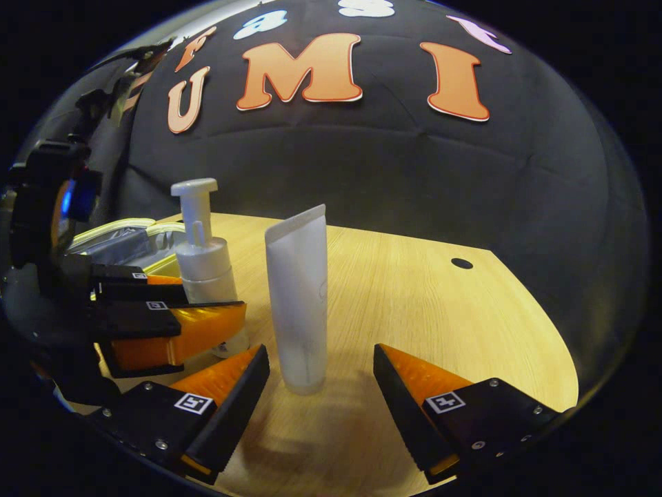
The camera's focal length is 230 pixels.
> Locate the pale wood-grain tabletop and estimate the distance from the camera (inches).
<427, 304>, 11.9 inches
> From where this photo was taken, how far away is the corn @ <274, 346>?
I don't see any corn in this image.
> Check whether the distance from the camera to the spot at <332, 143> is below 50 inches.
Yes
